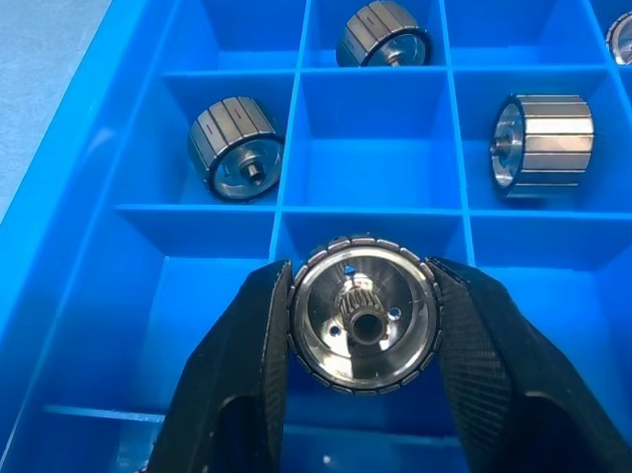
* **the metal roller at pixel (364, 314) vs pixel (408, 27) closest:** The metal roller at pixel (364, 314)
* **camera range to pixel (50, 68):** 226mm
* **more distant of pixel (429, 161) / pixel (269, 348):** Pixel (429, 161)
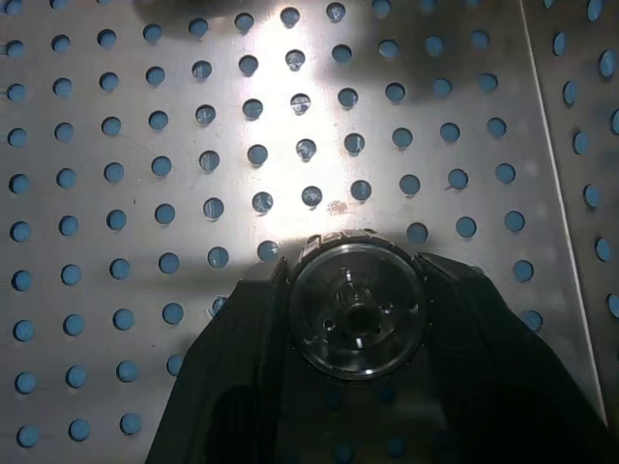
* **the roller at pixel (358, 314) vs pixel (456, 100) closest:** The roller at pixel (358, 314)
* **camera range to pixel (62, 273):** 116mm
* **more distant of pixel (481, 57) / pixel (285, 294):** Pixel (481, 57)
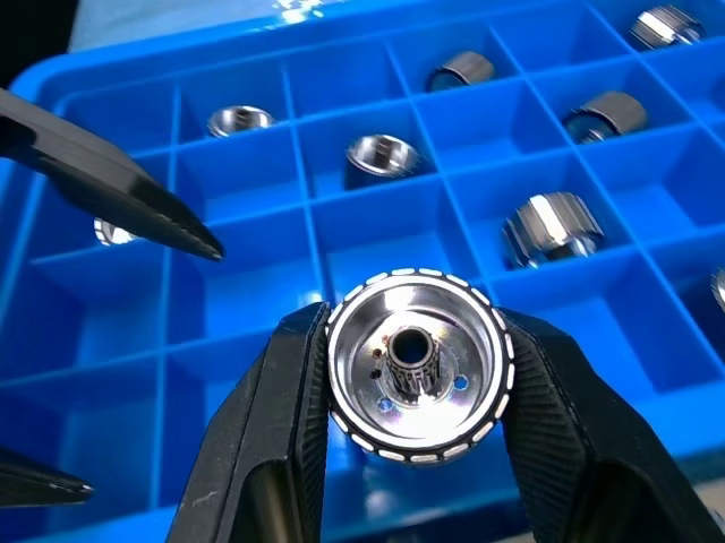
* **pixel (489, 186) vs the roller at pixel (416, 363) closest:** The roller at pixel (416, 363)
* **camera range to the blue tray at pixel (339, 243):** 185mm
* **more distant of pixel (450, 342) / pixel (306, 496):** Pixel (450, 342)
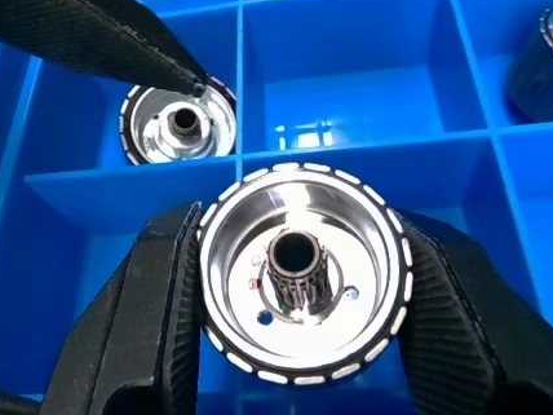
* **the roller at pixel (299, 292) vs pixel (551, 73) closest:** The roller at pixel (299, 292)
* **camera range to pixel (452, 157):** 121mm
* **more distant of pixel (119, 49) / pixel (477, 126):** Pixel (477, 126)
